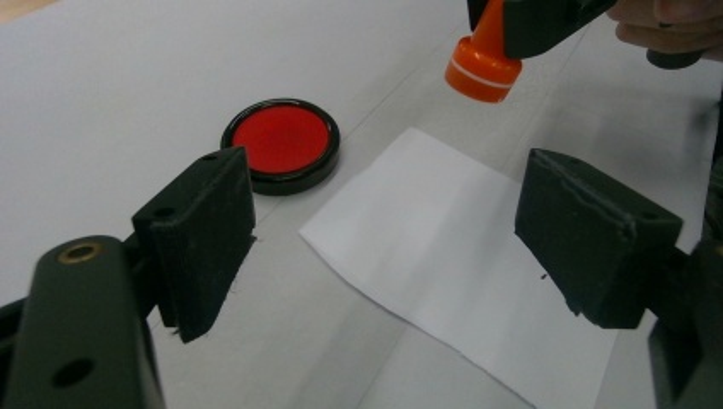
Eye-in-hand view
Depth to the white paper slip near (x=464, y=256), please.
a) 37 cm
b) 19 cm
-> b) 19 cm
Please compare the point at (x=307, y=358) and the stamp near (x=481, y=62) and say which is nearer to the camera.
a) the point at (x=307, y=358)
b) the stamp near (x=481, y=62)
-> b) the stamp near (x=481, y=62)
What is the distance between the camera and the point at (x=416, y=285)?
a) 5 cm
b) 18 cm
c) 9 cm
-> b) 18 cm
